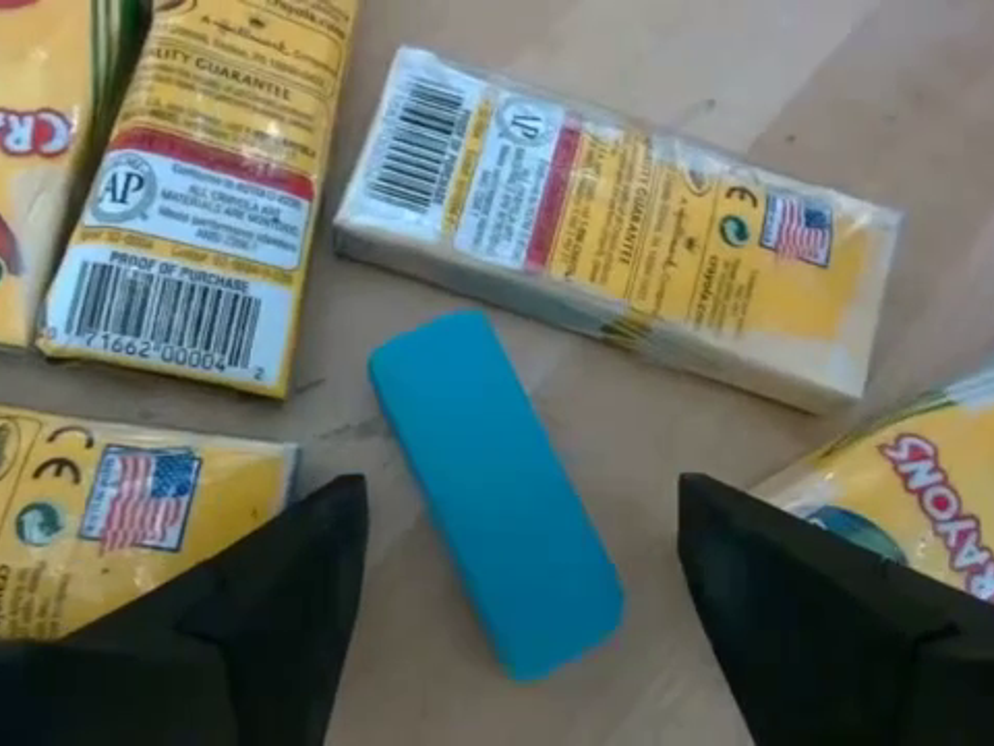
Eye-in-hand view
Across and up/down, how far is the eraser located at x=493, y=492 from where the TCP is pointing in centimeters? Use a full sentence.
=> Relative to where the gripper currently aims, the eraser located at x=493, y=492 lies 0.5 centimetres to the left and 0.9 centimetres up.
